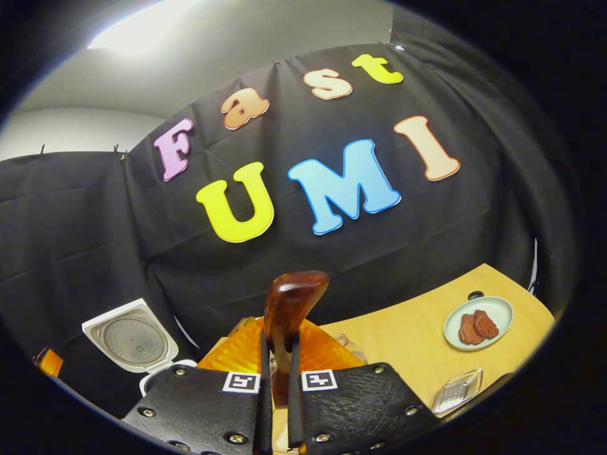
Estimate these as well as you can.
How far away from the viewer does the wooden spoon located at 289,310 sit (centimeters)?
Measured from the camera, the wooden spoon located at 289,310 is 8.6 centimeters away.
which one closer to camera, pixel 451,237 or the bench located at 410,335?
Weighing pixel 451,237 against the bench located at 410,335 for camera distance, the nearer is the bench located at 410,335.
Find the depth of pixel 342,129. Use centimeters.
The z-distance from the camera to pixel 342,129 is 69.7 centimeters.
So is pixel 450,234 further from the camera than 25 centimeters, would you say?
Yes
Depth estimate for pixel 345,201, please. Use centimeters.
The range from the camera to pixel 345,201 is 72.3 centimeters.
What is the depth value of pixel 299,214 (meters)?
The depth of pixel 299,214 is 0.768 meters.
